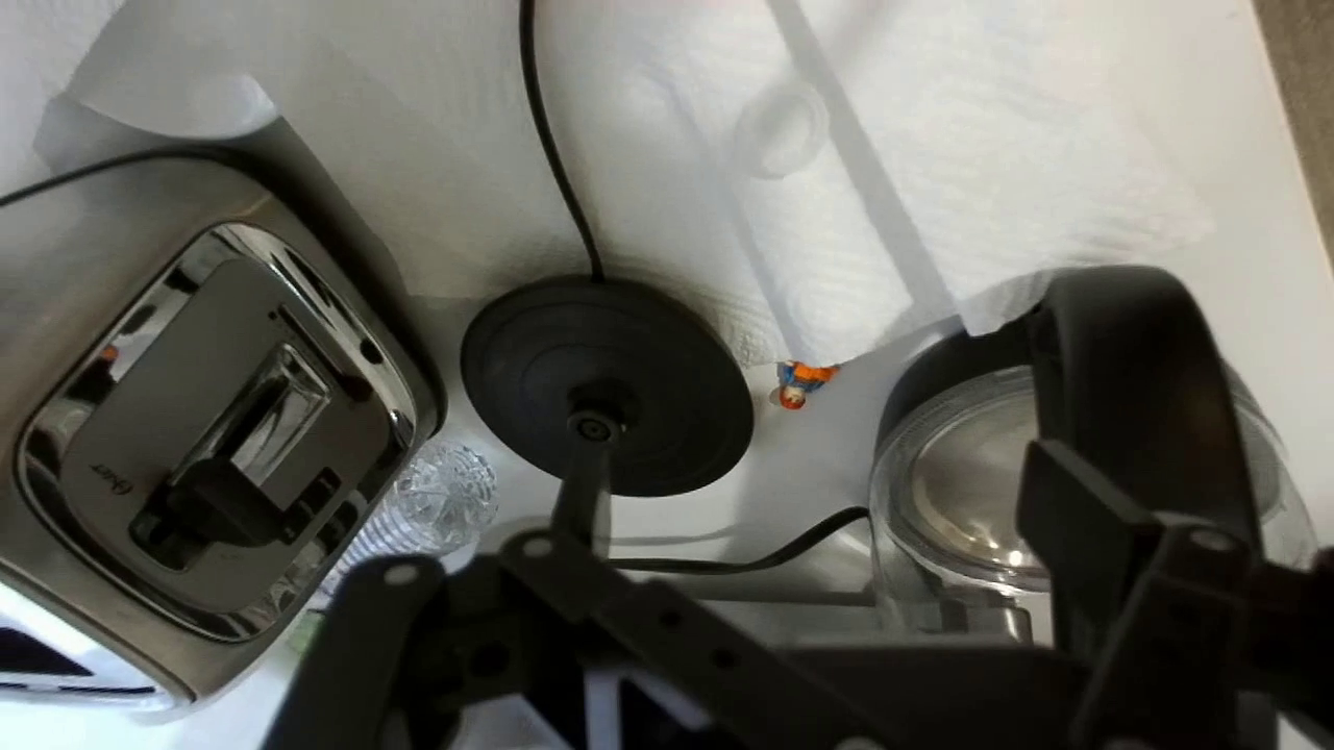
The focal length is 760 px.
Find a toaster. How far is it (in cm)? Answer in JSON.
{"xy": [220, 404], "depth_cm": 29.0}
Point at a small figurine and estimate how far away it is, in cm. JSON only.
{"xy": [804, 378], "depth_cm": 34.5}
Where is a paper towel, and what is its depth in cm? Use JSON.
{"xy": [849, 159], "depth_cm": 25.3}
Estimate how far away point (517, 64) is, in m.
0.273
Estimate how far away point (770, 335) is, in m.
0.333
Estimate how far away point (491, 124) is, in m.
0.291
